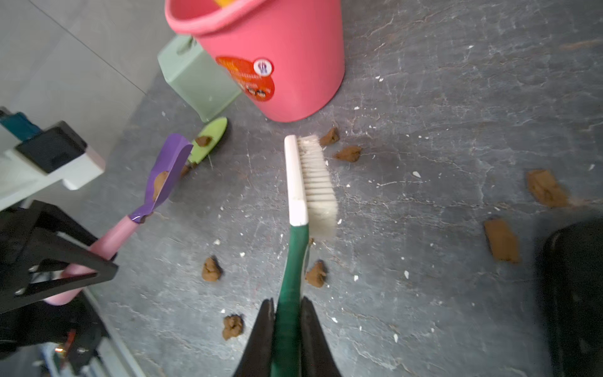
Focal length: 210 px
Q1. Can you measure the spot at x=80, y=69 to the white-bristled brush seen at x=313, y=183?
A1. About 74.2 centimeters

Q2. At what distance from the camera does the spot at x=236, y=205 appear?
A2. About 33.4 centimeters

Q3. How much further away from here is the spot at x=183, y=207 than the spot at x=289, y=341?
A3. About 30.7 centimeters

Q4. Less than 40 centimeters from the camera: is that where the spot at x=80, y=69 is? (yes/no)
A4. No

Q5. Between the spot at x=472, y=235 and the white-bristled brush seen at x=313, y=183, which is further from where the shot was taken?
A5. The spot at x=472, y=235

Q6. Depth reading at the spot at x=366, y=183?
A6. About 26.7 centimeters

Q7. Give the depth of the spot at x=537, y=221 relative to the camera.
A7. About 19.5 centimeters

